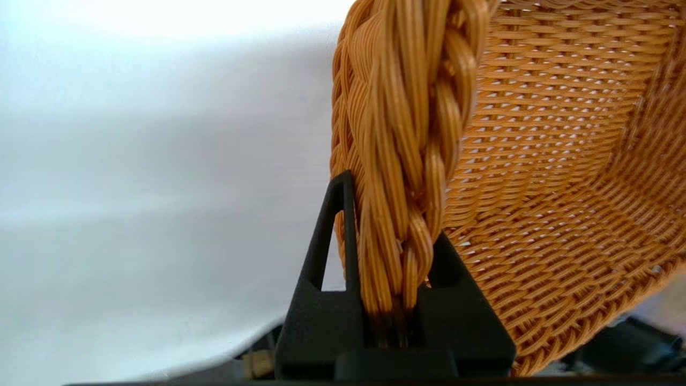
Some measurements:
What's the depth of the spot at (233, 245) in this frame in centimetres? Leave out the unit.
23.3

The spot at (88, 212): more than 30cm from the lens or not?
no

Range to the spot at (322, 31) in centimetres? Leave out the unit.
22.0

